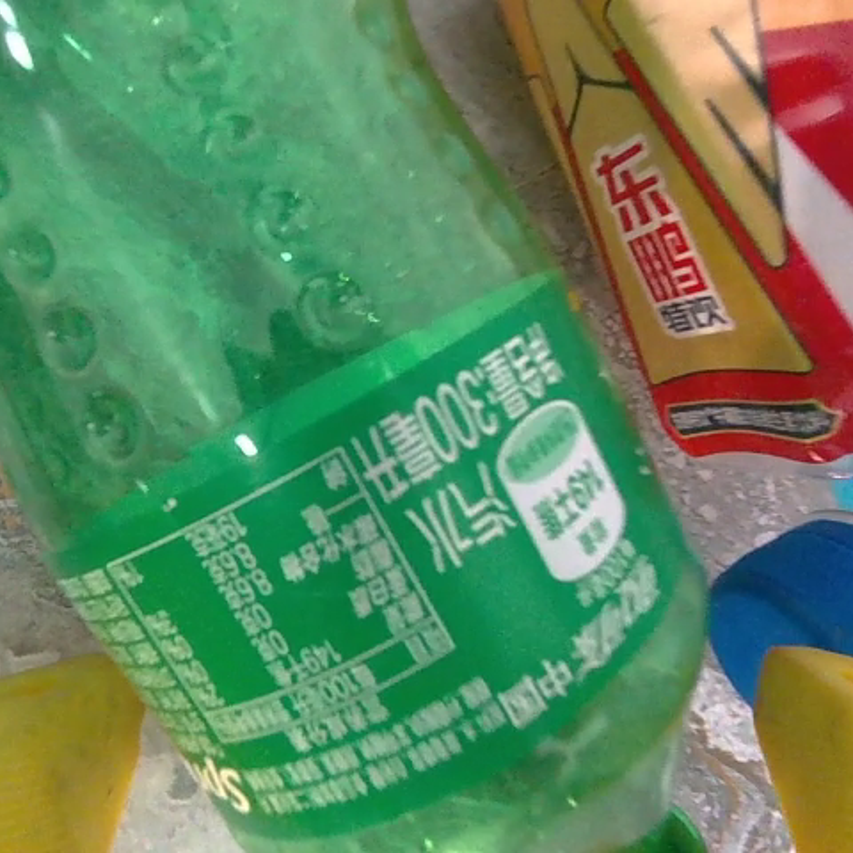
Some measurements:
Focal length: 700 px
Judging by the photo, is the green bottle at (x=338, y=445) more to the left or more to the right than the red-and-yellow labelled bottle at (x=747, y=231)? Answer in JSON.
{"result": "left"}
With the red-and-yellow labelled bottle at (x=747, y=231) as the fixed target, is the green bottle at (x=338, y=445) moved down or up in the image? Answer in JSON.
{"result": "up"}
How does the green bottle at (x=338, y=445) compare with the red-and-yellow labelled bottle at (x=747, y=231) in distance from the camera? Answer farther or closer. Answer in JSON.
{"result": "closer"}
